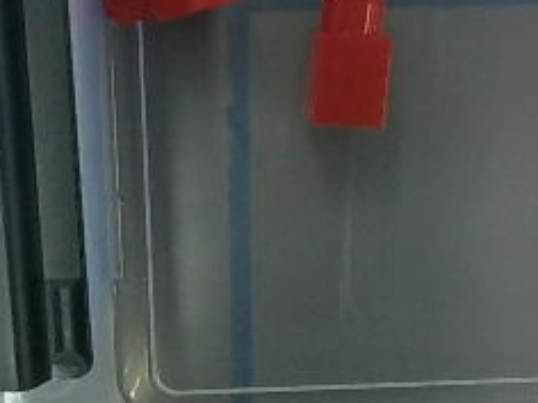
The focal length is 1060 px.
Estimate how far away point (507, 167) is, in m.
0.479
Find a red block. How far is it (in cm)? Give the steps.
Position in the image: (354, 46)
Edge pixels: (314, 53), (391, 59)
Size in pixels = √((391 − 314)² + (59 − 53)²) = 77 px
Real size ≈ 3.1 cm
Depth = focal length × real size / size in pixels = 1060 × 3.1 / 77 = 42.7 cm
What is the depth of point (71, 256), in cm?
30.9
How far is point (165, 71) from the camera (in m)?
0.467
